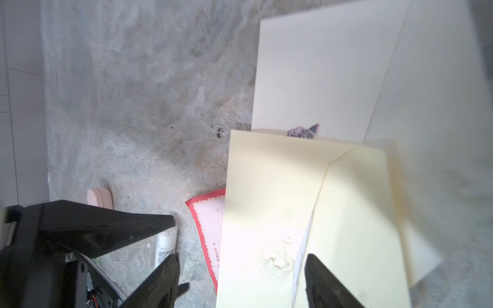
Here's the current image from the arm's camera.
For the jaws to point directly at the off-white envelope seen at (319, 67), the camera frame direction is up.
Laterally, the off-white envelope seen at (319, 67) lies away from the gripper tips by 7.0 centimeters right.
